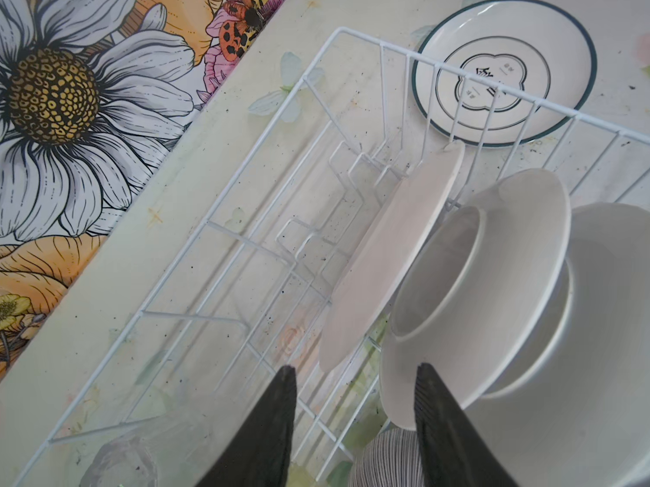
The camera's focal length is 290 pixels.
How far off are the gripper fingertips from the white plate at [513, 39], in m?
0.372
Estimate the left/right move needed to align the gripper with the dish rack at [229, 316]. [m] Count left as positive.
+0.144
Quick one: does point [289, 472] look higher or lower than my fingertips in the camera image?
lower
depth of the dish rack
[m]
0.339
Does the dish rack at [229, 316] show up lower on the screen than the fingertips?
no
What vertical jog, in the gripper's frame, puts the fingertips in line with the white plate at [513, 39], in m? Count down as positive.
-0.107
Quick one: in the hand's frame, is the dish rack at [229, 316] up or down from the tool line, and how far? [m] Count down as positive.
+0.160
